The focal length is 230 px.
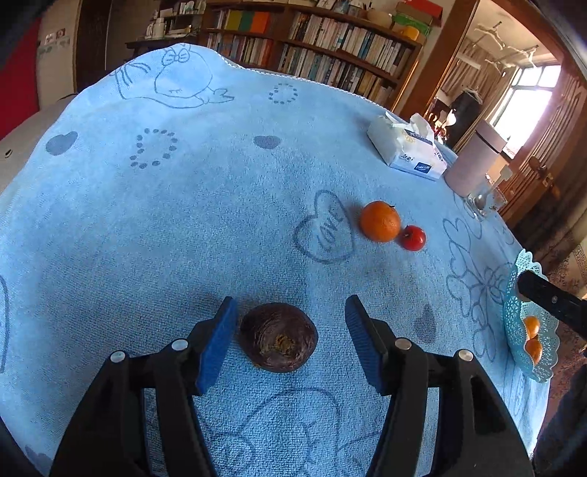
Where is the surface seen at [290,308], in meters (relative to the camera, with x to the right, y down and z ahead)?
(-0.001, 0.035, 0.115)

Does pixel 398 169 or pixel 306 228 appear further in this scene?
pixel 398 169

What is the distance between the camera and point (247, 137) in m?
0.232

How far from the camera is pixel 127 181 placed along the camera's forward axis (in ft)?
0.494

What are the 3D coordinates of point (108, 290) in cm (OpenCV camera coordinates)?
(-11.8, 3.1, 10.8)

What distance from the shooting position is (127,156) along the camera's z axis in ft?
0.526

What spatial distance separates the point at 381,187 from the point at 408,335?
173 mm

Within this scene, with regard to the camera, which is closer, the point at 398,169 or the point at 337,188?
the point at 337,188

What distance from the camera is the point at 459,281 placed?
0.682ft

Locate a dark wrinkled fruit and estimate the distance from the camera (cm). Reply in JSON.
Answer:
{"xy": [279, 335], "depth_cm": 10.5}

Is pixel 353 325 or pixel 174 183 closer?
pixel 353 325

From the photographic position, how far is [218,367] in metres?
0.081

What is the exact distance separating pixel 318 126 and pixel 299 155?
0.099 metres

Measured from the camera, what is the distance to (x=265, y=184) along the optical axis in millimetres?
199

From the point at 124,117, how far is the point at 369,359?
0.281 m

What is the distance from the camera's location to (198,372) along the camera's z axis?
6.5 cm

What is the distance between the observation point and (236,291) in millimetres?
139

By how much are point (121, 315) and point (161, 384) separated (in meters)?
0.083
